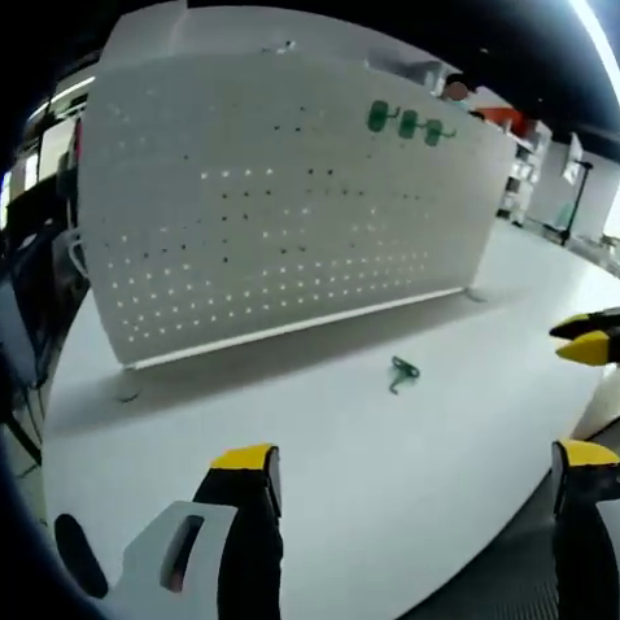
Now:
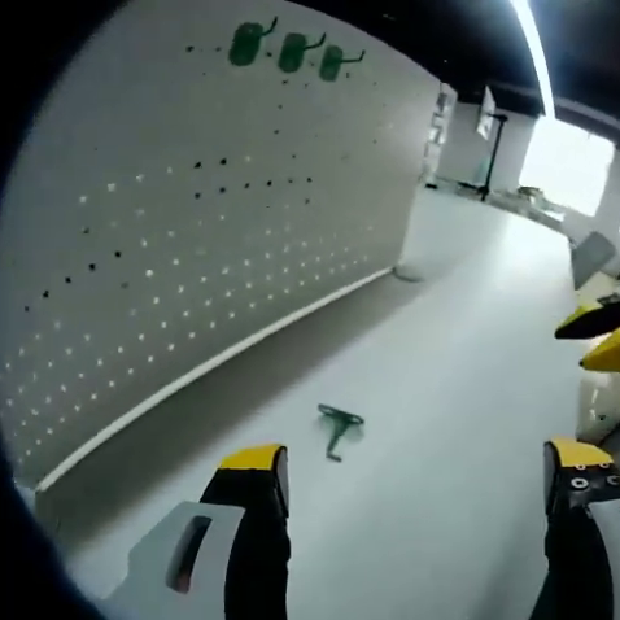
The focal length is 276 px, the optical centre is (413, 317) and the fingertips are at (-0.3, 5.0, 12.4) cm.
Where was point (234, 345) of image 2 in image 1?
[314, 319]
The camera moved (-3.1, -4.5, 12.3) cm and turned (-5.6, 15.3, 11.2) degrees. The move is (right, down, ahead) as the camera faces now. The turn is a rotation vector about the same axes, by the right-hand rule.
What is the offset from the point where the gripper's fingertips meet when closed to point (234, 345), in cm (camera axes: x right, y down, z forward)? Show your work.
In image 1: (314, 319)
Lens distortion: too large to triangulate
Depth ~ 26.0 cm
Right of the camera ~ -19.9 cm
Down from the camera ~ 3.1 cm
From the fingertips = (right, down, depth) - fingertips = (-19.9, 3.1, 26.0) - (-0.3, 5.0, 12.4) = (-19.6, -1.9, 13.6) cm
Between the fingers? no
